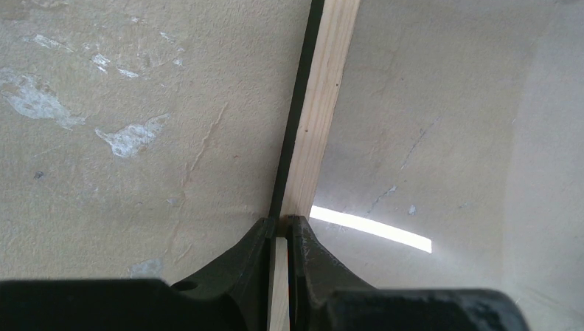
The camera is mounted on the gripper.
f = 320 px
distance from camera to the wood rail seen at (317,123) (centimetres) = 13.6
pixel (268,128) depth from viewpoint (centimetres) = 15.5
depth at pixel (497,265) (centimetres) = 22.2
farther item, pixel (455,41) vs pixel (105,133) = pixel (455,41)
pixel (570,108) z distance from camera (centimetres) = 19.4
